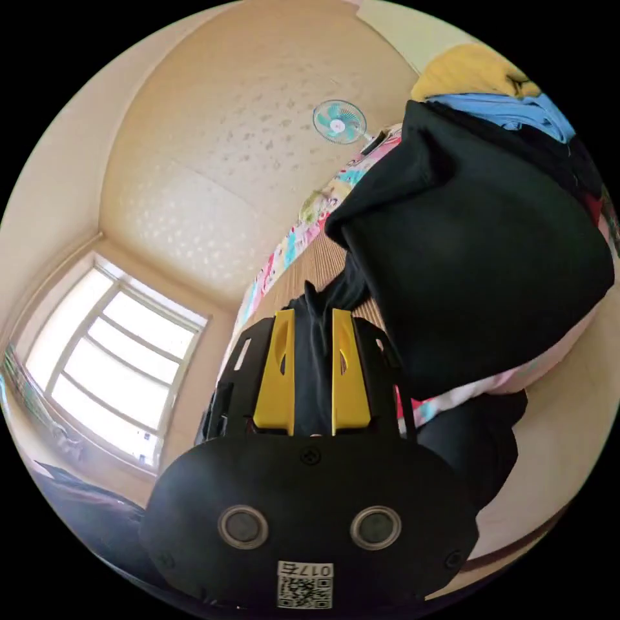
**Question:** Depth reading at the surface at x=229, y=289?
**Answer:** 6.8 feet

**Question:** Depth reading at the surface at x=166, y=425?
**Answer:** 3.7 feet

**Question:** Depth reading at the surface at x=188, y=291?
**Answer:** 6.6 feet

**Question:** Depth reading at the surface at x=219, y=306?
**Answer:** 7.2 feet

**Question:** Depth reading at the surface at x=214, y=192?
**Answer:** 4.2 feet

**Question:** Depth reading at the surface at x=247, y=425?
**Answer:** 0.2 feet

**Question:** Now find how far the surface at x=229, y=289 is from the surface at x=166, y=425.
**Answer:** 5.4 feet

